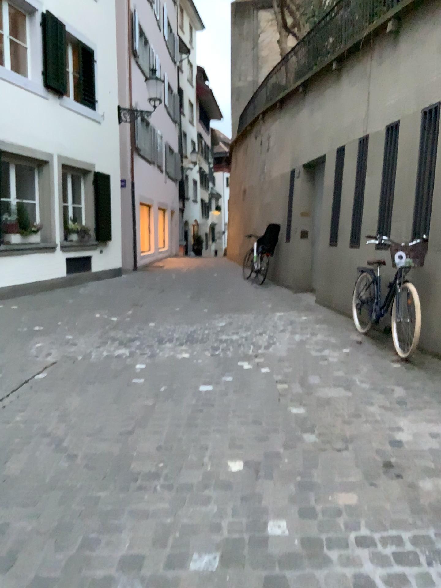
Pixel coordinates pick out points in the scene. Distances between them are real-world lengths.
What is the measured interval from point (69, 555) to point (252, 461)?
112 centimetres

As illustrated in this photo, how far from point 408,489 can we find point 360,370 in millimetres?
2124

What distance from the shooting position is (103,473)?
8.78ft

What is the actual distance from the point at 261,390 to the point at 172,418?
88 centimetres

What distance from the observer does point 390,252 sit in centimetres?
489

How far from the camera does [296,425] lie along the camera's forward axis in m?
3.28

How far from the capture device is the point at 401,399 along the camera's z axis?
3701mm

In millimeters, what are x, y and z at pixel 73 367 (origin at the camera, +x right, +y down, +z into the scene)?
(-1417, 776, 4781)

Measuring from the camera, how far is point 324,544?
6.62 ft

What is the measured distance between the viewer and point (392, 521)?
7.12ft

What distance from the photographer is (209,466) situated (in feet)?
8.96

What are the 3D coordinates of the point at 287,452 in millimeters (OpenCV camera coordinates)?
(393, 961, 2869)

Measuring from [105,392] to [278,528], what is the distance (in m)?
2.26

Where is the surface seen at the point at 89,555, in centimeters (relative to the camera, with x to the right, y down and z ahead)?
(-52, 108, 198)

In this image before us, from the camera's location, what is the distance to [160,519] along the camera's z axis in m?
2.23

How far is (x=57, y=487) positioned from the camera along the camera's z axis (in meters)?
2.54
